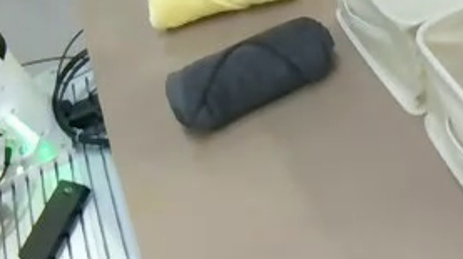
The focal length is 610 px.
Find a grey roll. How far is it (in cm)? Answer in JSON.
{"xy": [274, 62], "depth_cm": 71.3}
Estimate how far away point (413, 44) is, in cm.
59.6
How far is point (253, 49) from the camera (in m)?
0.72
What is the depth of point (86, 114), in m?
1.02
